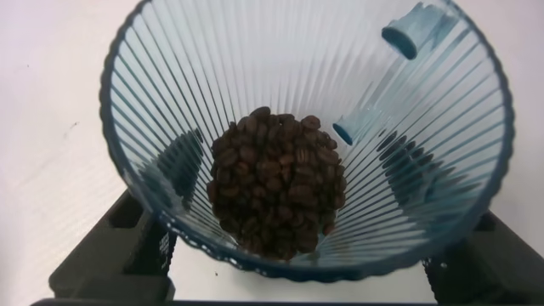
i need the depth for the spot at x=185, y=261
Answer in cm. 14.6 cm
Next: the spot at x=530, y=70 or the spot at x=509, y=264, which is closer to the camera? the spot at x=509, y=264
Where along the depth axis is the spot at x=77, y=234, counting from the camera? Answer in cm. 14.9 cm
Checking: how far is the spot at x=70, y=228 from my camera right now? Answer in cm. 15.0 cm
